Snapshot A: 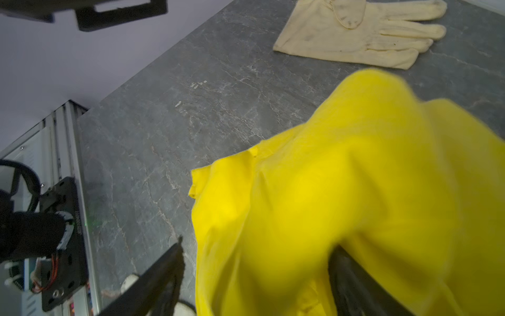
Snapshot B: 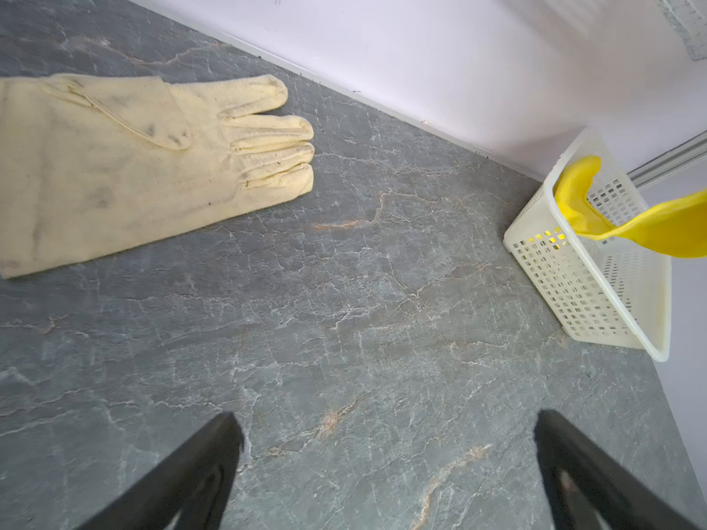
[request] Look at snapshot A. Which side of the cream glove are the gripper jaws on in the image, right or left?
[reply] Left
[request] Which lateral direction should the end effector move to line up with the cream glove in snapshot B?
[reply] Left
